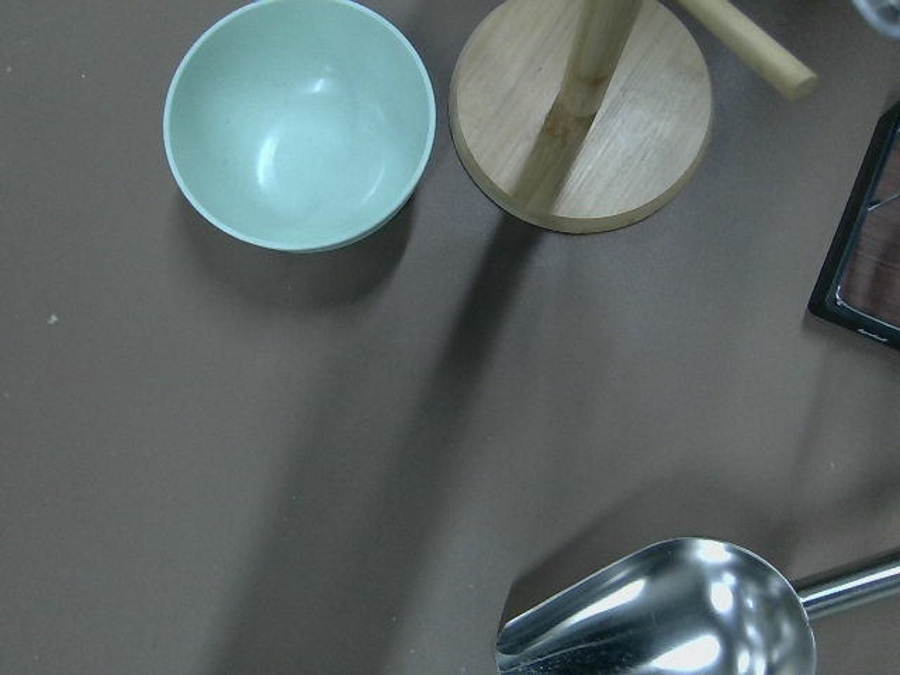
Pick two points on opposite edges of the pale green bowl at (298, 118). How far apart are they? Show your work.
Real size: about 13.3 cm
Edge pixels: (163, 125), (433, 125)
Apparent size = 433 - 163 = 270 px
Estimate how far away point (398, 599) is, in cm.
34.0
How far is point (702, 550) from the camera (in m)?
0.309
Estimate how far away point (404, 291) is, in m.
0.362
